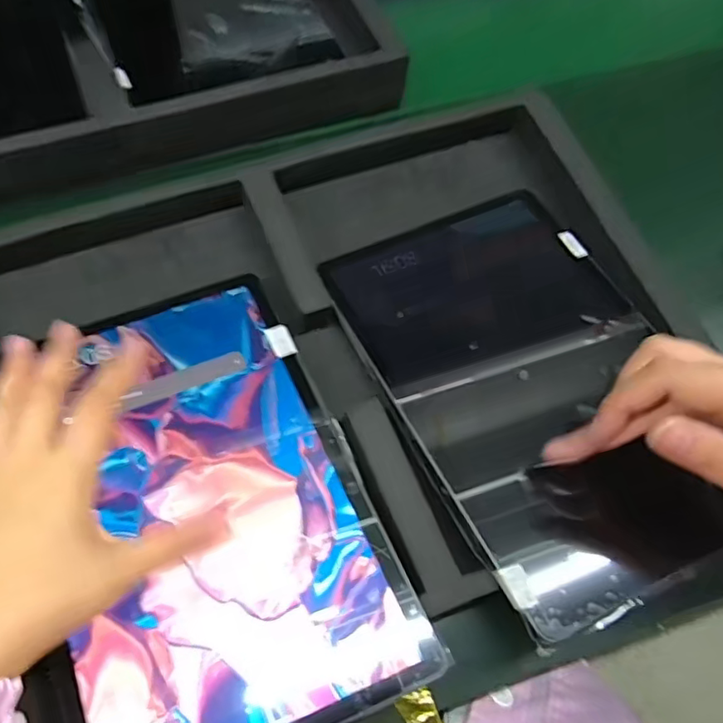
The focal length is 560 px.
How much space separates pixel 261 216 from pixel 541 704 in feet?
1.35

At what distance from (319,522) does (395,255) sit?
188 mm

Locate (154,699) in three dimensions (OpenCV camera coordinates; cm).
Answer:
(-9.2, 15.0, 22.5)

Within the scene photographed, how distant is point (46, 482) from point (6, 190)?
228mm

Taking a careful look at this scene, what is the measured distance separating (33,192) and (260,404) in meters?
0.21

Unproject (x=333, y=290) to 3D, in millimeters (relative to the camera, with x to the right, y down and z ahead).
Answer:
(-19, -42, 357)

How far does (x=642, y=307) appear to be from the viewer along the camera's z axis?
0.37 metres

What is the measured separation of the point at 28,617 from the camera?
188mm

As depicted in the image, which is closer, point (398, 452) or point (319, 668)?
point (319, 668)

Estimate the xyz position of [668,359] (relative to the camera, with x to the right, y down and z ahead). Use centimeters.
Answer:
(13.5, 0.1, 26.4)

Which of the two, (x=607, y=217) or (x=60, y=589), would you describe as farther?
(x=607, y=217)

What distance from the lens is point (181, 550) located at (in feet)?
0.79

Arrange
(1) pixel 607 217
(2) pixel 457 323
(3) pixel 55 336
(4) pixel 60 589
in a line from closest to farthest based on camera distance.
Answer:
(4) pixel 60 589, (3) pixel 55 336, (2) pixel 457 323, (1) pixel 607 217

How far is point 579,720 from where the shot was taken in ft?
1.36

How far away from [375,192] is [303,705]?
32.6 centimetres

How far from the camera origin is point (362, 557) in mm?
269

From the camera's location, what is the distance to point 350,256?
0.38 metres

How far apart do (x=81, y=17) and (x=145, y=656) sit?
481 millimetres

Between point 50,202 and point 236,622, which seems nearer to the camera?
point 236,622

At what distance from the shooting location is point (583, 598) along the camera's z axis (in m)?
0.27

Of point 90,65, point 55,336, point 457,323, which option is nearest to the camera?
point 55,336

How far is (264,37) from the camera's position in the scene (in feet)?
1.53

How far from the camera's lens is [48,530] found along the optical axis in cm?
20.7
